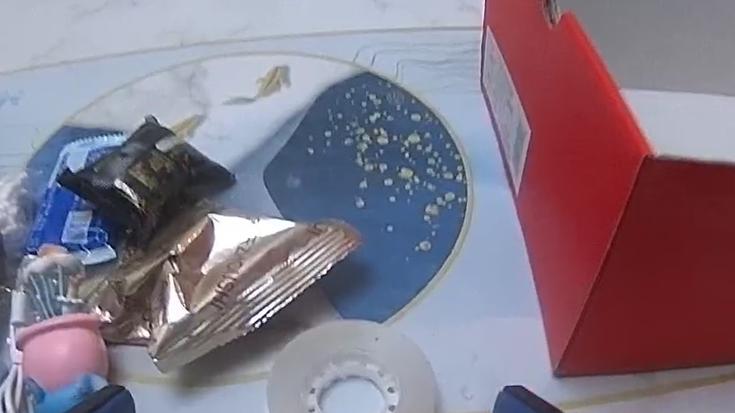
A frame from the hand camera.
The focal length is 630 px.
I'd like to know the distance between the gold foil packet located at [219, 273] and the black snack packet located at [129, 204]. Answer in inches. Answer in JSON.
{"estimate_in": 2}
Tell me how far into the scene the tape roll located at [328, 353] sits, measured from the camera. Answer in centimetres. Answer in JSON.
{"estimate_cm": 23}
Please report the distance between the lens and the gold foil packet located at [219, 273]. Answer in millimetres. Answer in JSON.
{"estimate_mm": 229}
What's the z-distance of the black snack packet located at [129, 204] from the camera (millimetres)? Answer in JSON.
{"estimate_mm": 257}
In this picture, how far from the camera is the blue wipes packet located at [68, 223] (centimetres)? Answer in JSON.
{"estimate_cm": 27}
